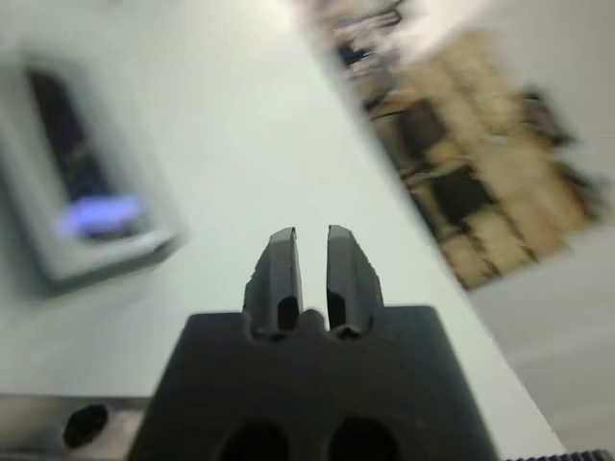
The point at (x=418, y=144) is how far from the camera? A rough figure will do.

8 feet from the camera.

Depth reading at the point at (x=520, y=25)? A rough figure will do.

I'd say 8 feet.

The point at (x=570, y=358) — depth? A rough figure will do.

Around 7 feet.

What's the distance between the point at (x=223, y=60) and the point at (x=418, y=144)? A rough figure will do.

Estimated: 8 feet.

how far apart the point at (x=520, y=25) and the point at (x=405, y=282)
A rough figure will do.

Approximately 10 feet.

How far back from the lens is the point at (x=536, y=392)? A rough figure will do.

That's 7 feet.

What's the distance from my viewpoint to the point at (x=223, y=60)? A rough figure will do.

1 foot, roughly.

